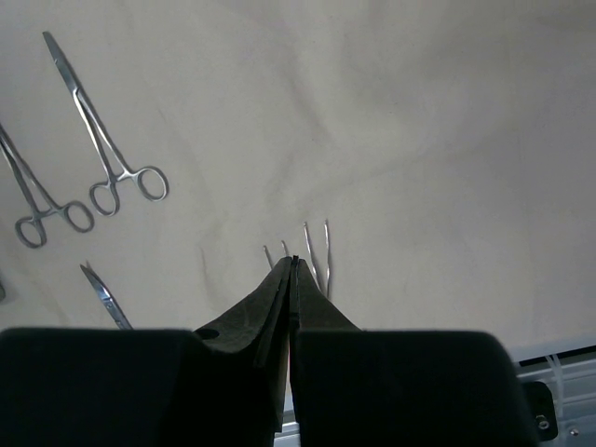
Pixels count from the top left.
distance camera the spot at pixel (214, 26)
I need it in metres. I'd estimate 0.251 m.
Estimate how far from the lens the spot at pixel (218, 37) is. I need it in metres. That's 0.253 m.
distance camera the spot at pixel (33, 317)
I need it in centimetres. Approximately 35.8 cm.
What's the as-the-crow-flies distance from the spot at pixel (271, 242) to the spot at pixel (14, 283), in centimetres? Estimated: 25.5 cm.
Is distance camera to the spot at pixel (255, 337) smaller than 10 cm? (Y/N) Y
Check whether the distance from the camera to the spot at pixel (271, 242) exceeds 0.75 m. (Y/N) N
